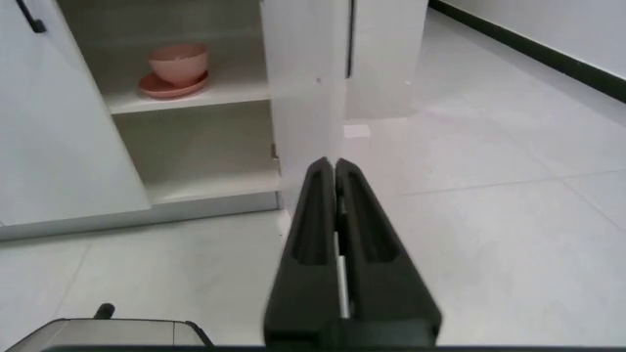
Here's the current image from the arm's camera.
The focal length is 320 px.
Please check if the bowl @ (179, 62)'s width goes beyond 0.072 m. True or false? Answer: true
Please compare the handle @ (35, 23) and the bowl @ (179, 62) and say which is nearer to the camera. Tell me briefly. Answer: the handle
How much is the distance from the handle @ (35, 23) to the bowl @ (179, 62)? In m, please. Roughly is fine. Tell me briefly. Answer: 0.24 m or so.
